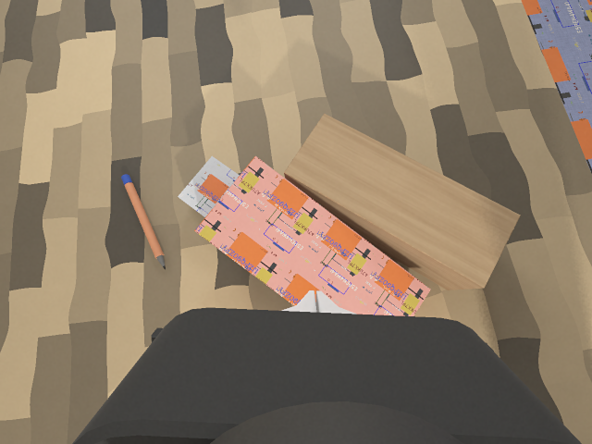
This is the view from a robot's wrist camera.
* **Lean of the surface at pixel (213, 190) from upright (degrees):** 90
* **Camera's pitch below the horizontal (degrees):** 76
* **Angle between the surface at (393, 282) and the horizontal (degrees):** 12
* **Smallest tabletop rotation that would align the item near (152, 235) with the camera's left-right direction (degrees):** 61
